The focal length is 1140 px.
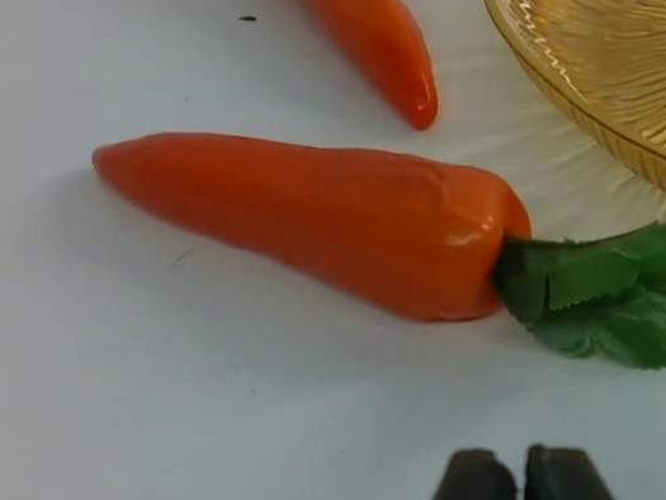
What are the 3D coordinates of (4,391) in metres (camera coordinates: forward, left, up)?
(0.306, 0.082, -0.036)

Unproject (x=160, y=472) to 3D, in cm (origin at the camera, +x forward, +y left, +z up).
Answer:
(28.2, 4.1, -5.3)

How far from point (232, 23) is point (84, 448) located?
0.634 feet

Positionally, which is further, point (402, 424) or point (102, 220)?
point (102, 220)

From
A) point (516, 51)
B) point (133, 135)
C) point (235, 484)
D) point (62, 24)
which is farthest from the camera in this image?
point (62, 24)

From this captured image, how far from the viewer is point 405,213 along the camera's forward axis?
0.970ft

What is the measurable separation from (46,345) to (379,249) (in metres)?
0.092

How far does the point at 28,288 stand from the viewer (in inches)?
13.13

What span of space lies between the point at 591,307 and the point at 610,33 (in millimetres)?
136

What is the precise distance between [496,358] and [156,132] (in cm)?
14.7

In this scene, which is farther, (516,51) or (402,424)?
(516,51)

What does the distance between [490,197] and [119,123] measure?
0.482 feet

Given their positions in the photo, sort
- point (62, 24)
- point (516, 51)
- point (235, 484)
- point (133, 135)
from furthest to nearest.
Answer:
1. point (62, 24)
2. point (133, 135)
3. point (516, 51)
4. point (235, 484)

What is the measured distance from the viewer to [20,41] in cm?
42.9

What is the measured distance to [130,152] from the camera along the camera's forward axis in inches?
13.89

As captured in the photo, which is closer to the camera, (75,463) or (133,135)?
(75,463)

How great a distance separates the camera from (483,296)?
296 mm

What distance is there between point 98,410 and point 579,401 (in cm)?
12.1

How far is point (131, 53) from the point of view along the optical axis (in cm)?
41.9

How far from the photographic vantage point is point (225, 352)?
310 mm

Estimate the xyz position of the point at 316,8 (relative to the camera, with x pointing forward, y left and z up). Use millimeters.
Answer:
(406, 6, 85)

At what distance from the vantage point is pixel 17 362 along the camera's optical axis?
31.3cm

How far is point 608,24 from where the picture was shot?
0.385 m
